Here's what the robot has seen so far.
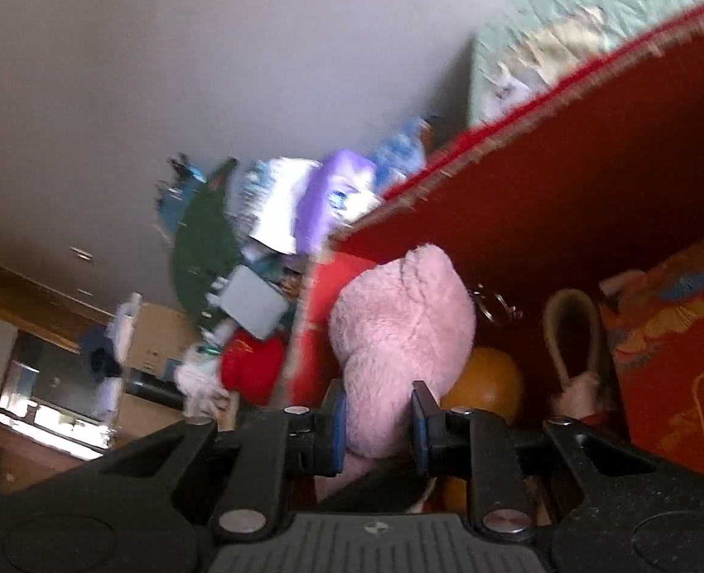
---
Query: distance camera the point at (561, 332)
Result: It's roughly 190 mm from the lens.
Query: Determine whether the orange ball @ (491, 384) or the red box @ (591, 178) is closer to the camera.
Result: The red box, it seems.
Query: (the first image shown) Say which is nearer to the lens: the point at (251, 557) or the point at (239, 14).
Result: It's the point at (251, 557).
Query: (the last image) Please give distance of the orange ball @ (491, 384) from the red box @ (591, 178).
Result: Close to 110 mm.
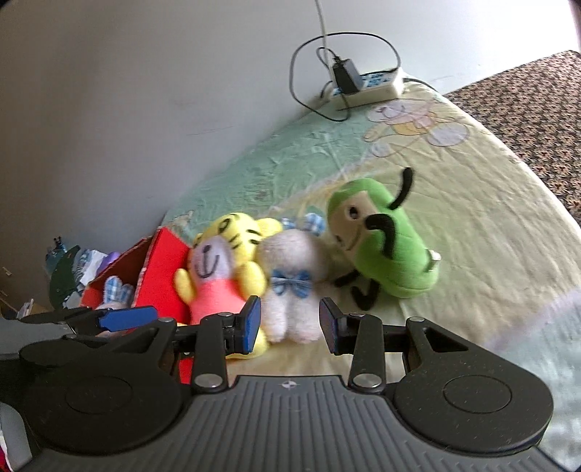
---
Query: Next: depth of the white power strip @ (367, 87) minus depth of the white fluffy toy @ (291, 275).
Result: Roughly 196 mm farther from the camera.
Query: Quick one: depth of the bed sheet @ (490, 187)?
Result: I'd say 232 mm.
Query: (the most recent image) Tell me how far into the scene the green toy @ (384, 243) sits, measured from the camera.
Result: Around 201 mm.
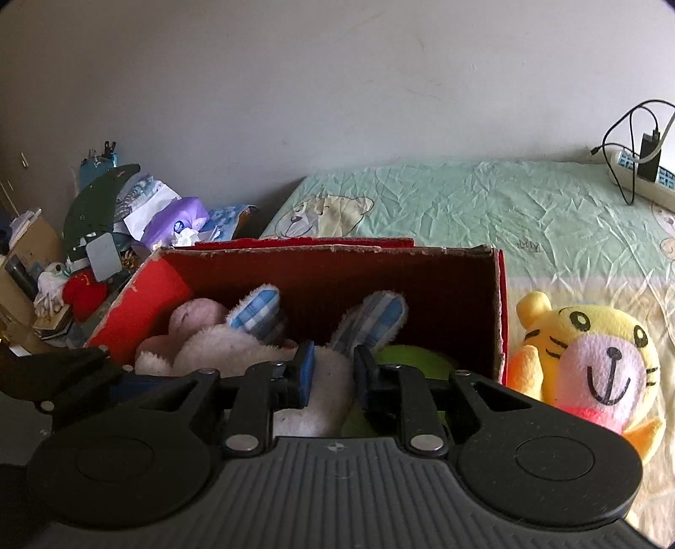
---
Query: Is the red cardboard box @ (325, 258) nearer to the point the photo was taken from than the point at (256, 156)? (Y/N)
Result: Y
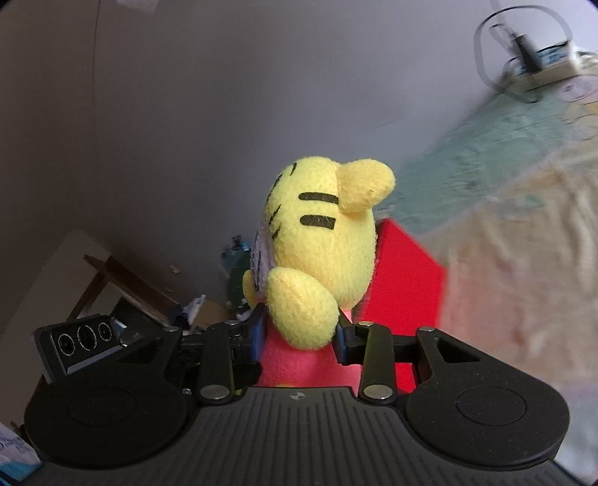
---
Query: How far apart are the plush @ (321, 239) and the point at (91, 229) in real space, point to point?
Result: Straight line: 2599 mm.
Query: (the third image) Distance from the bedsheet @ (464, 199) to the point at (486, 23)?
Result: Looks like 291 mm.
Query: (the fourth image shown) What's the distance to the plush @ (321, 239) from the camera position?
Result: Close to 115 mm.
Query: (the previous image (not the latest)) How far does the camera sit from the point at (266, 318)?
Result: 232 mm, roughly.
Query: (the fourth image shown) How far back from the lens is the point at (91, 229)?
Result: Close to 1952 mm.
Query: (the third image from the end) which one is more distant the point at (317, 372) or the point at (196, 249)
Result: I'd go with the point at (196, 249).
